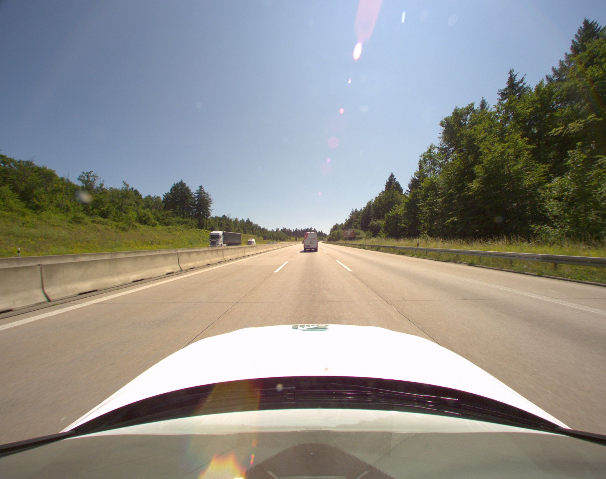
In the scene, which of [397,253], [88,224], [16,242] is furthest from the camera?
[88,224]

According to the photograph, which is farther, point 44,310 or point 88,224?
point 88,224

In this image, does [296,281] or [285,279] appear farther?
[285,279]

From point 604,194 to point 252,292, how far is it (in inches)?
742

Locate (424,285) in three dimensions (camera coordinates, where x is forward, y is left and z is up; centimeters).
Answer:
(721, -372, -148)

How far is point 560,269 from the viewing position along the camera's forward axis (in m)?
8.75

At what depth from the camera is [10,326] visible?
13.5 feet

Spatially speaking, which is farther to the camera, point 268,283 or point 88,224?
point 88,224

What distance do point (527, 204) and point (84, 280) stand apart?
30393 millimetres

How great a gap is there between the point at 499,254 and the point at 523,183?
15810 millimetres

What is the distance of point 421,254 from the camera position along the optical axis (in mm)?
18995

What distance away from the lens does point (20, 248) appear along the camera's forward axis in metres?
21.1

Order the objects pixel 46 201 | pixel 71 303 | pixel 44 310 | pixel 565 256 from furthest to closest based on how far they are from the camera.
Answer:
1. pixel 46 201
2. pixel 565 256
3. pixel 71 303
4. pixel 44 310

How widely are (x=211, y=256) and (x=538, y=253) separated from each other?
1752 centimetres

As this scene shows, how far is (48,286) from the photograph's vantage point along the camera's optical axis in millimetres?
6019

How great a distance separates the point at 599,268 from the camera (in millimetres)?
7749

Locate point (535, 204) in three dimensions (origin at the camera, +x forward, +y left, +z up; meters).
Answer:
(18.72, -18.81, 2.72)

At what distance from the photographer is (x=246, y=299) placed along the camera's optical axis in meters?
5.81

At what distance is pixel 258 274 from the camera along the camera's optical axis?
10.2 meters

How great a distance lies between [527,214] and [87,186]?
109 m

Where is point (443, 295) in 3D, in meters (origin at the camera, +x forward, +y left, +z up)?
(5.96, -3.58, -1.48)

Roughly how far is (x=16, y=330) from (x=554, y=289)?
12.3 metres

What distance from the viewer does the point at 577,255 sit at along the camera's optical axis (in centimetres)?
889
